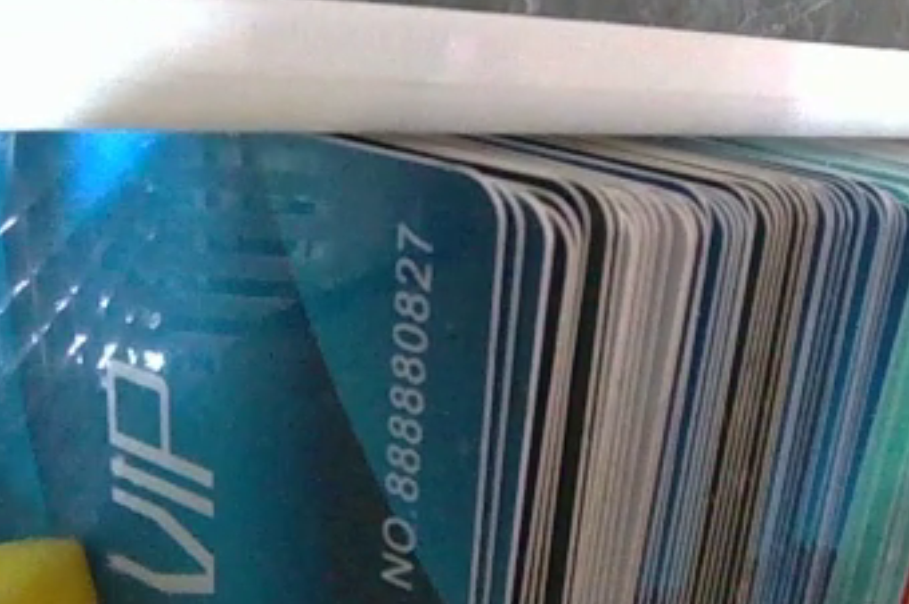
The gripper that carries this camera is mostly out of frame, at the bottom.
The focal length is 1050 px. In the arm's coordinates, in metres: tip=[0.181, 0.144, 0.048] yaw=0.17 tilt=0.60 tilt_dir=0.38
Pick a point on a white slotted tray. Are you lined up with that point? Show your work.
White slotted tray: pixel (439, 57)
Going straight down, the gripper lands at: (506, 587)
Gap right in the image ≈ -0.008 m
Gap up in the image ≈ 0.049 m
Image right, in the arm's axes = (cos(yaw), sin(yaw)) = (cos(0.17), sin(0.17)) = (0.986, 0.169)
Image up, in the arm's axes = (-sin(yaw), cos(yaw)) = (-0.169, 0.986)
Move = gap right × image right + gap up × image up = -0.008 × (0.986, 0.169) + 0.049 × (-0.169, 0.986) = (-0.016, 0.047) m
New position = tip + move = (0.181, 0.144) + (-0.016, 0.047) = (0.165, 0.191) m
Distance to move = √((-0.016)² + 0.047²) = 0.050 m
Lined up (within 0.02 m)? 0.050 ≥ 0.02, so no
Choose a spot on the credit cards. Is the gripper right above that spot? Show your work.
Credit cards: pixel (520, 444)
Going straight down, the gripper lands at: (506, 587)
Gap right in the image ≈ -0.009 m
Gap up in the image ≈ 0.026 m
Image right, in the arm's axes = (cos(yaw), sin(yaw)) = (cos(0.17), sin(0.17)) = (0.986, 0.169)
Image up, in the arm's axes = (-sin(yaw), cos(yaw)) = (-0.169, 0.986)
Move = gap right × image right + gap up × image up = -0.009 × (0.986, 0.169) + 0.026 × (-0.169, 0.986) = (-0.013, 0.024) m
New position = tip + move = (0.181, 0.144) + (-0.013, 0.024) = (0.168, 0.168) m
Distance to move = √((-0.013)² + 0.024²) = 0.027 m
Lined up (within 0.02 m)? 0.027 ≥ 0.02, so no
